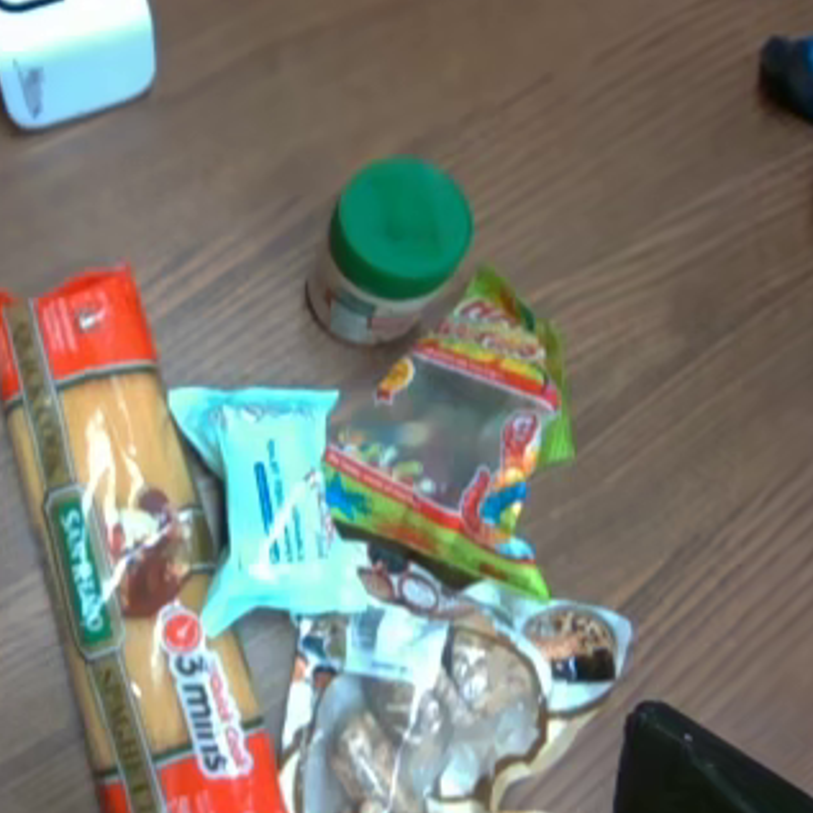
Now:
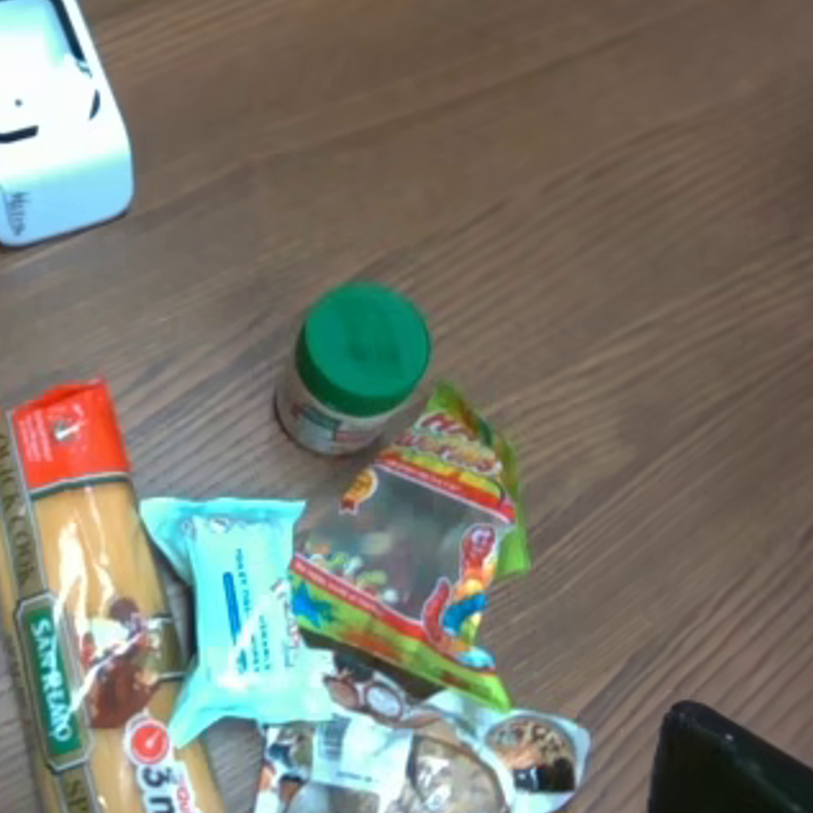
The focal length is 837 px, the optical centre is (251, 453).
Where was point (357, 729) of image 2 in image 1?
[392, 621]
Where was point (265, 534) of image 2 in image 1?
[297, 424]
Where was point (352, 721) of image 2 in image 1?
[387, 613]
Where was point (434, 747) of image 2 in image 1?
[470, 638]
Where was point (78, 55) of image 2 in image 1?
out of view
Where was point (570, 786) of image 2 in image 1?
[610, 675]
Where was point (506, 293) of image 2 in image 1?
[552, 174]
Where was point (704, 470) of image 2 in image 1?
[758, 360]
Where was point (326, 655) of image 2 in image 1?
[361, 546]
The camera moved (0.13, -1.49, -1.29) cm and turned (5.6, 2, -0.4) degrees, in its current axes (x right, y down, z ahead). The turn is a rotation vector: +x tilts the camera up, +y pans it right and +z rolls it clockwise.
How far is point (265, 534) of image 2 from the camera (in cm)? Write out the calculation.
Match in image 1: (297, 424)
Lens distortion: small
Corrected for the turn = (297, 424) rotated by (-5.6, -2, 0.4) degrees = (268, 506)
Shift in y = 506 - 534 = -28 px
Pixels from centre = 506 - 453 = 53 px
Depth = (focal length × move down - pixels from centre × move ahead) / shift = (837 × (-1.49) - 53 × (-1.29)) / (-28) = (-1247.13 - (-68.37)) / (-28) = -1178.76 / (-28) = 42.1 cm
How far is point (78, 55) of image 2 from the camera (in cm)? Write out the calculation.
Match in image 1: out of view, so can't triangulate
Depth by eye ≈ 46.8 cm
